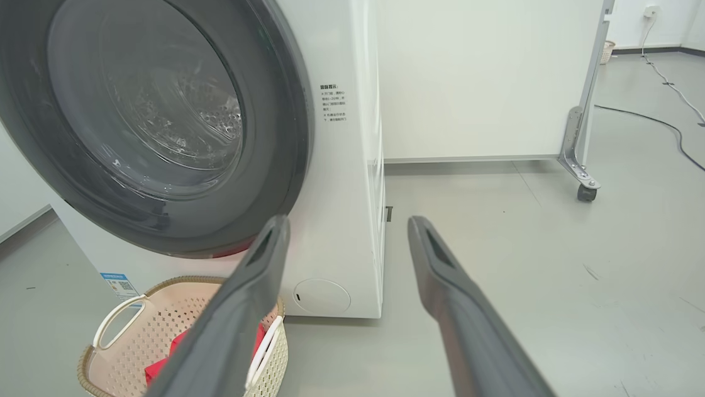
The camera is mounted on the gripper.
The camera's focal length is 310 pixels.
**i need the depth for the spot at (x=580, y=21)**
About 81.8 cm from the camera.

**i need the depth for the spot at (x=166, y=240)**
About 47.4 cm from the camera.

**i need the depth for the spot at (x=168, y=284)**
About 55.9 cm from the camera.

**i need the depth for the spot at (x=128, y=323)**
About 50.0 cm from the camera.

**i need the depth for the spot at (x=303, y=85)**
About 34.9 cm from the camera.

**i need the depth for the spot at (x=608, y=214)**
About 86.4 cm from the camera.

